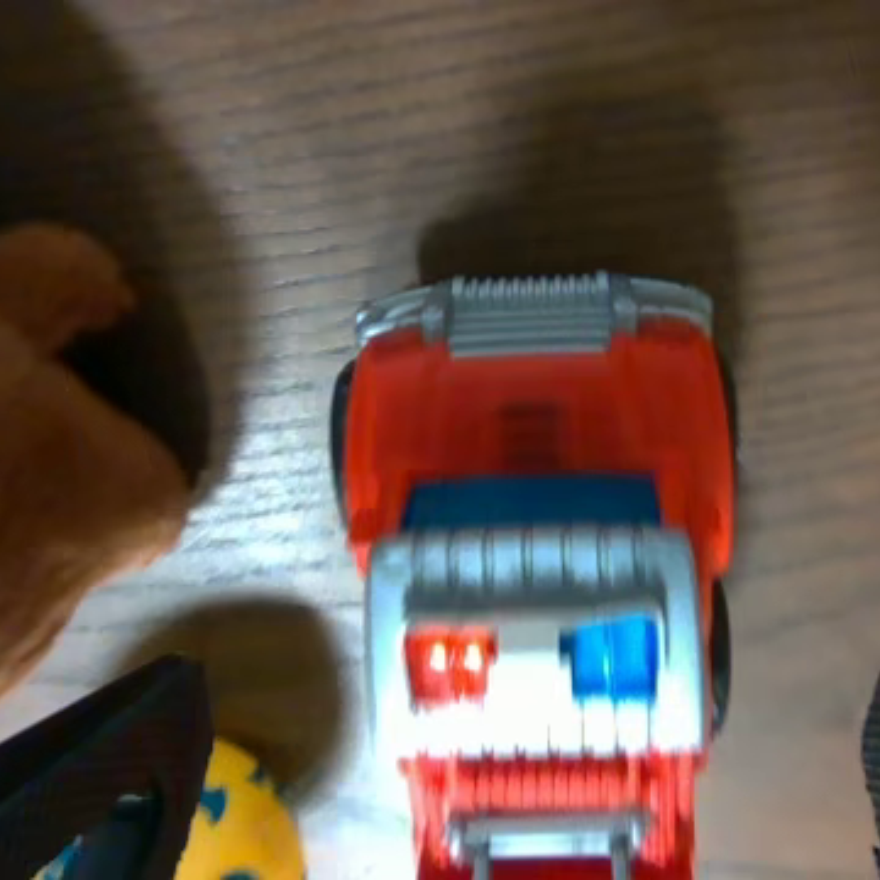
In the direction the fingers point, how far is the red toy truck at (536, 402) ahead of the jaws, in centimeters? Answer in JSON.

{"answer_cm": 2.5}

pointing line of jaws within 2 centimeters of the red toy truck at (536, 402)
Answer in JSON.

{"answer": false}

